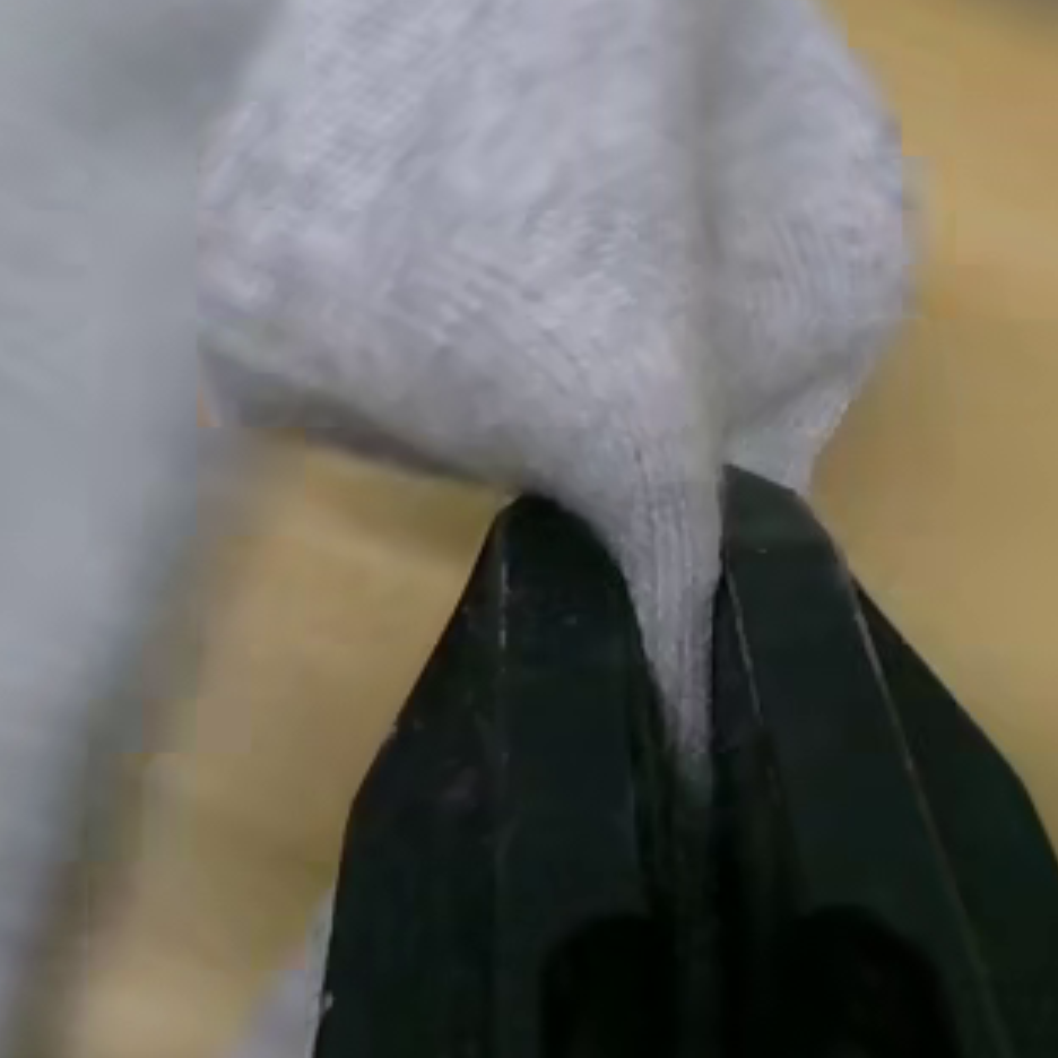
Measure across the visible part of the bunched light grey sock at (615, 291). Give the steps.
Physical size ≈ 5.0 cm
Opposite edges: (223, 126), (854, 392)
Size in the image = √((854 - 223)² + (392 - 126)²) = 685 px
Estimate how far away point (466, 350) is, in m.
0.08
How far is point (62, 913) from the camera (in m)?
0.10
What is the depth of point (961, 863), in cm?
6.2
